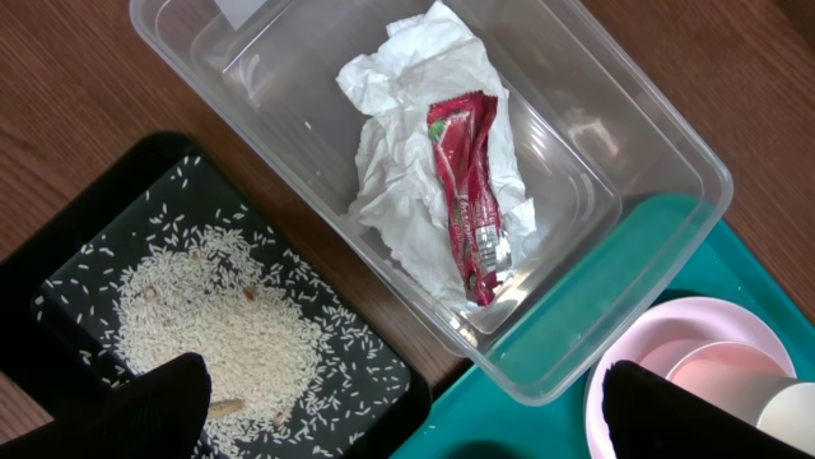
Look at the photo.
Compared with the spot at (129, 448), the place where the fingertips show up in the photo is higher.
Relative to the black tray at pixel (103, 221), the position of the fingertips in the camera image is lower.
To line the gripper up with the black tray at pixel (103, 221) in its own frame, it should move 22.3cm left and 5.4cm down.
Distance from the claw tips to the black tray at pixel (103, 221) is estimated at 30.6cm.
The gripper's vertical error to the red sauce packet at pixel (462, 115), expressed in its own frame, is 2.1cm up.
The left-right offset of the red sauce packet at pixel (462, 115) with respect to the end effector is 3.6cm right.
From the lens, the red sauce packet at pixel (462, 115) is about 27.1cm away.
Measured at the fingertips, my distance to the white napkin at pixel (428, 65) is 24.8cm.
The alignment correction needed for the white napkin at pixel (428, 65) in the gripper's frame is 1.4cm right and 4.9cm up.
